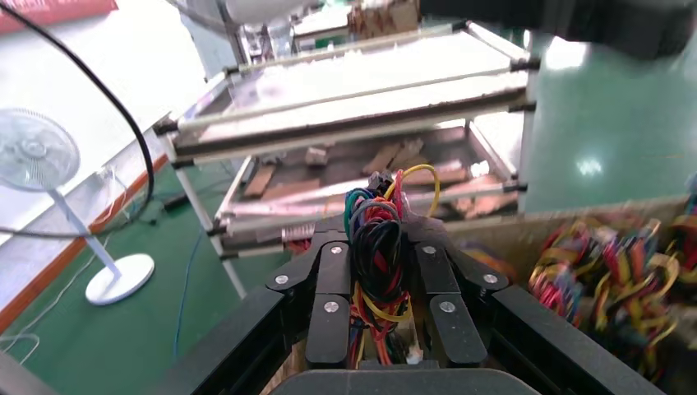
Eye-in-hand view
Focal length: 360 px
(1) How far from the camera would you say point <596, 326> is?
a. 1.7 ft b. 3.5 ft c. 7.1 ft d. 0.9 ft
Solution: d
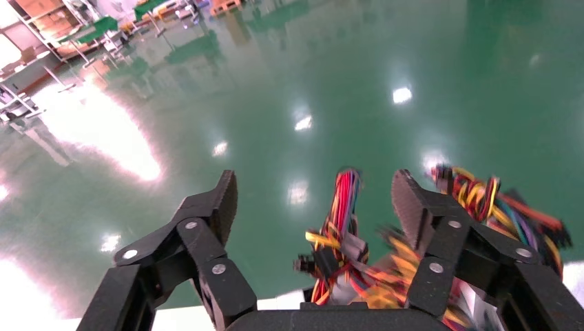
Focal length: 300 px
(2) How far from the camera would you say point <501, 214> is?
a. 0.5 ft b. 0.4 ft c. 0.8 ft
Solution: c
